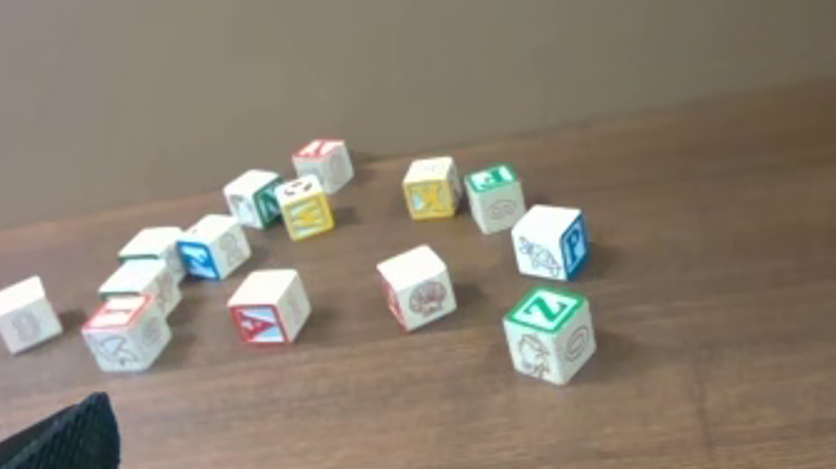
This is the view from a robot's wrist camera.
object width the baseball cube at x=547, y=323: 4 centimeters
farther from viewpoint the whitish cube at x=21, y=305 vs the baseball cube at x=547, y=323: The whitish cube
the whitish cube at x=21, y=305 to the baseball cube at x=547, y=323 straight line: 33 centimeters
